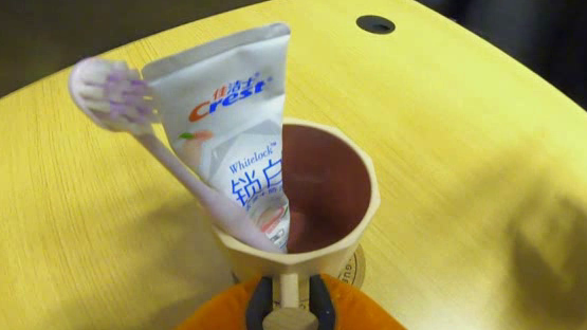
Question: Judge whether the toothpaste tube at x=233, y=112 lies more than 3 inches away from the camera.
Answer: yes

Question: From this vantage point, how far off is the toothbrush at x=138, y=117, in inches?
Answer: 3.3 inches

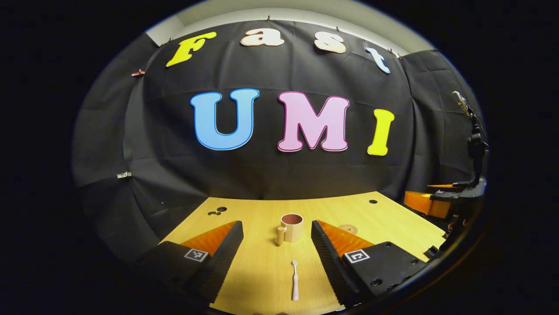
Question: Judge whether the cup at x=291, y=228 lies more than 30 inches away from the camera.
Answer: no

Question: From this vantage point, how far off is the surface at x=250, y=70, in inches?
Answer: 20.6 inches

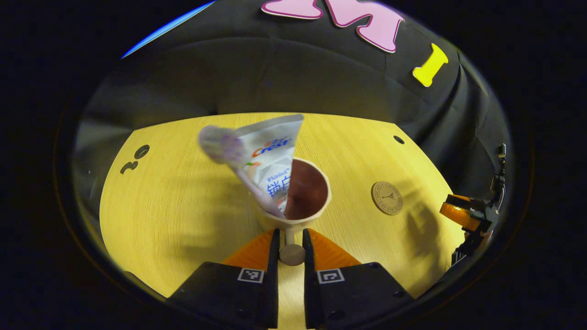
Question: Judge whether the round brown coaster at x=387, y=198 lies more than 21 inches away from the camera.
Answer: no

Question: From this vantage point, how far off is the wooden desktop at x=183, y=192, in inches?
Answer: 7.3 inches

